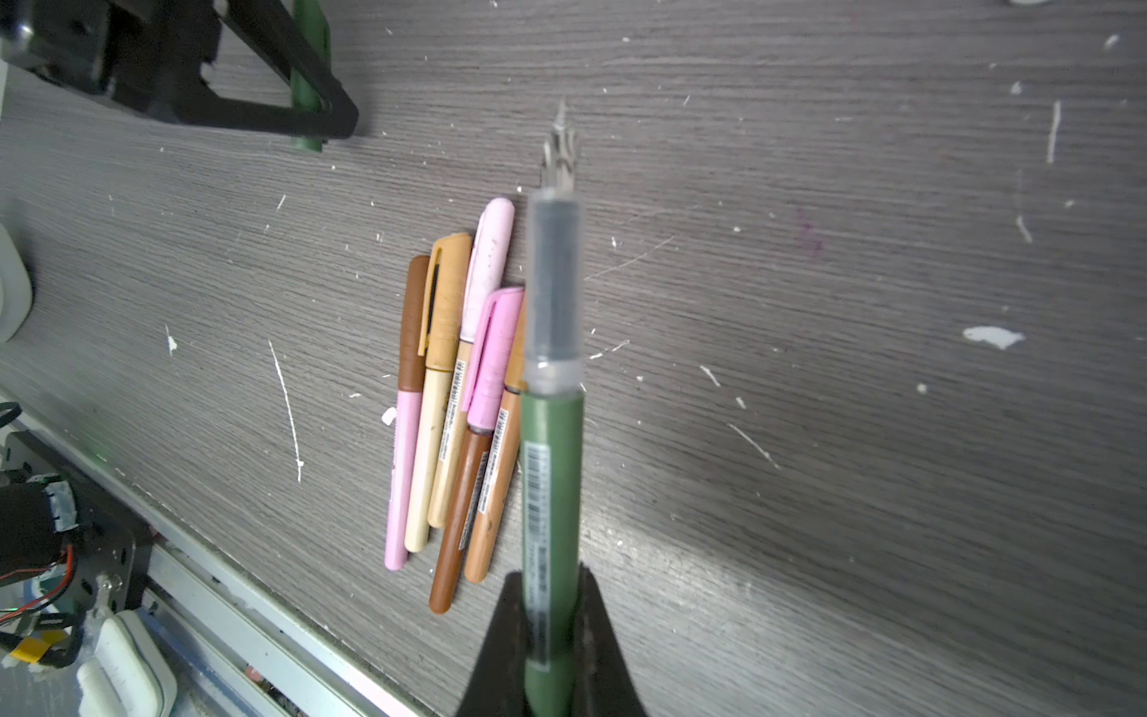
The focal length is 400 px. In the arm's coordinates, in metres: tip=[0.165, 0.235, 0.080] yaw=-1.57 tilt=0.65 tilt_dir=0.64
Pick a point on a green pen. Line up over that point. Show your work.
Green pen: at (551, 472)
Going straight down, the gripper lands at: (619, 504)
Offset right in the image ≈ 0.012 m, ignoring height (the point only appears left of the landing spot because of the viewpoint)
Offset up in the image ≈ 0.031 m
Image right, in the arm's axes = (cos(yaw), sin(yaw)) = (cos(-1.57), sin(-1.57)) = (0.001, -1.000)
Image up, in the arm's axes = (-sin(yaw), cos(yaw)) = (1.000, 0.001)
Move = offset right · image right + offset up · image up = 0.012 · (0.001, -1.000) + 0.031 · (1.000, 0.001) = (0.031, -0.012) m
Target = tip + move = (0.165, 0.235) + (0.031, -0.012) = (0.196, 0.223) m
Distance to move = √(0.031² + (-0.012)²) = 0.033 m
Lined up before the move (within 0.02 m)? 0.033 ≥ 0.02, so no
